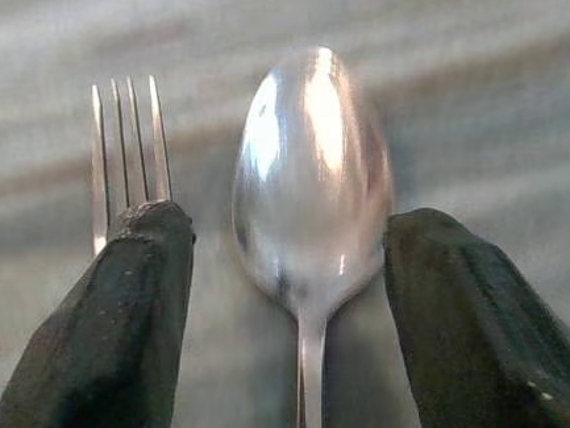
camera to pixel x=457, y=240 longer than camera to pixel x=163, y=19? Reply YES or NO.
Answer: NO
Let me check the distance from pixel x=385, y=120 to pixel x=253, y=212. (in centimetres)
Answer: ~4.6 cm
Of pixel x=385, y=120 and pixel x=308, y=195, which is a longer way from the camera?
Answer: pixel x=385, y=120
how far is it pixel x=308, y=195 to pixel x=400, y=274
(in centimetres)
Answer: ~2.5 cm
